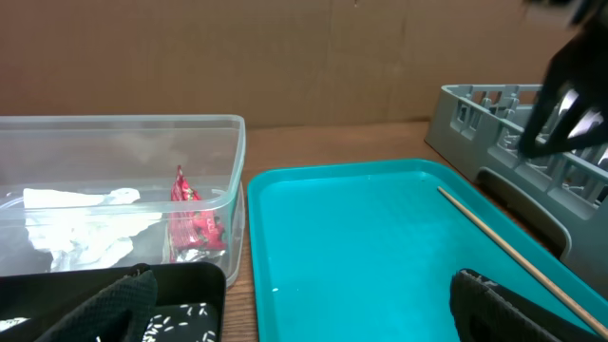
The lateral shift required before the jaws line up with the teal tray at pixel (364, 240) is 2.6 in right.
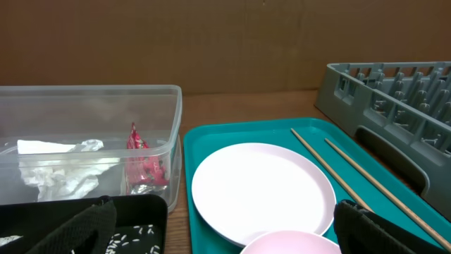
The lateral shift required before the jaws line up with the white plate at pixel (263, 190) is 2.1 in right.
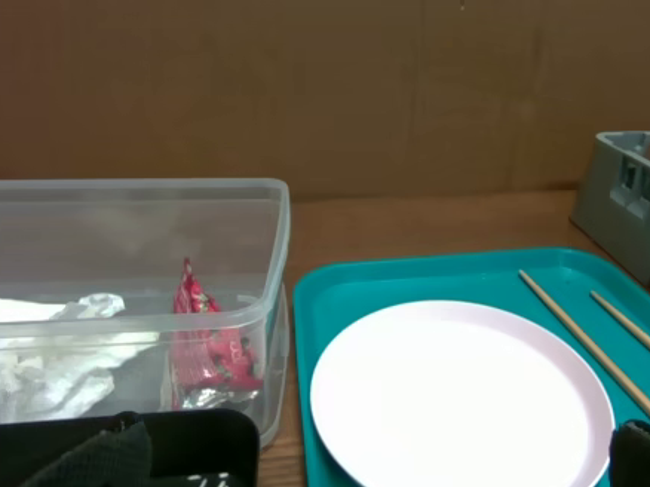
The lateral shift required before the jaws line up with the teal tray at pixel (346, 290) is 1.3 in left.
